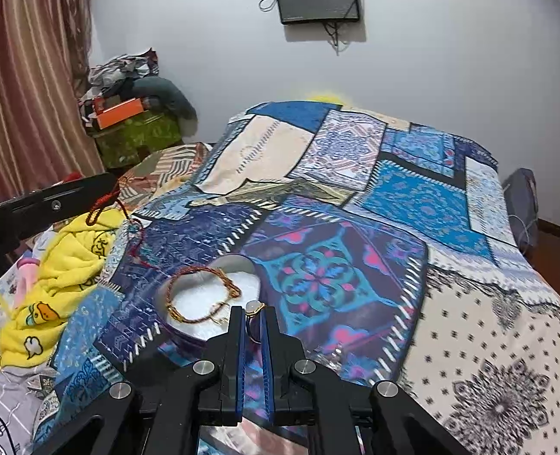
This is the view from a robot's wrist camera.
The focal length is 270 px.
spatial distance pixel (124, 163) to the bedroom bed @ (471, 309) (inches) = 71
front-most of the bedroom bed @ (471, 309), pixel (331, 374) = pixel (331, 374)
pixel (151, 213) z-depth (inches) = 17
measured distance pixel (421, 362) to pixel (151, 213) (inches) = 18
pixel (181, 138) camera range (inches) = 70
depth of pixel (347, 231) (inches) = 12
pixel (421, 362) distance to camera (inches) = 7
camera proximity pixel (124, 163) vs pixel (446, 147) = pixel (446, 147)
